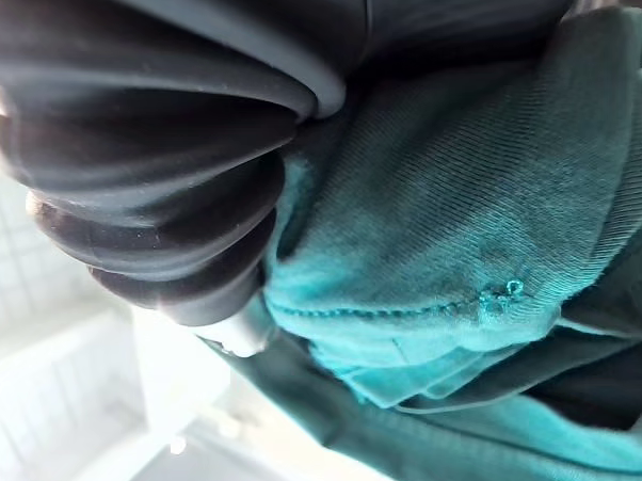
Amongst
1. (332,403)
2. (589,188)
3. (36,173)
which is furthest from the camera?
(332,403)

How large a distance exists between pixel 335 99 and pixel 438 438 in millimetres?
137

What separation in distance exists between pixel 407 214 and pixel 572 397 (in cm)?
10.6

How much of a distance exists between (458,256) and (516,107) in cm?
3.2

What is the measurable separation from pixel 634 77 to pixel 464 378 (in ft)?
0.289

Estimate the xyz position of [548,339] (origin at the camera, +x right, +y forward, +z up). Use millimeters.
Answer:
(80, 113, -35)

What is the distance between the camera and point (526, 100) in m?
0.066

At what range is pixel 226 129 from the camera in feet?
0.167

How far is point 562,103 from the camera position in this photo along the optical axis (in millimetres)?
65

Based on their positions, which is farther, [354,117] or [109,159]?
[354,117]

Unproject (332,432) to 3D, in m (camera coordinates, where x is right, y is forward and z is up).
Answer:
(0.005, 0.140, -0.085)

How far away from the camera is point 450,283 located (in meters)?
0.068

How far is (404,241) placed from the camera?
0.068 m

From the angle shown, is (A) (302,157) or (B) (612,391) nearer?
(A) (302,157)

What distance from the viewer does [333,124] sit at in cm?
7.1

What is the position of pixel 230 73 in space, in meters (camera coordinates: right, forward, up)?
(-0.013, 0.046, 0.023)

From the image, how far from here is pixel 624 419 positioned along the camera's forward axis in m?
0.107

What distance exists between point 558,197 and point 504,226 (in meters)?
0.011

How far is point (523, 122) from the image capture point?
0.211 ft

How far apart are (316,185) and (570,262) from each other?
5.3cm

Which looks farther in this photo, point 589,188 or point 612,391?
point 612,391

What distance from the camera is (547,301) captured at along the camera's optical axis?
0.218 feet

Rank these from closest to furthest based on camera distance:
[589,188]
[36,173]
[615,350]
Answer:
1. [36,173]
2. [589,188]
3. [615,350]
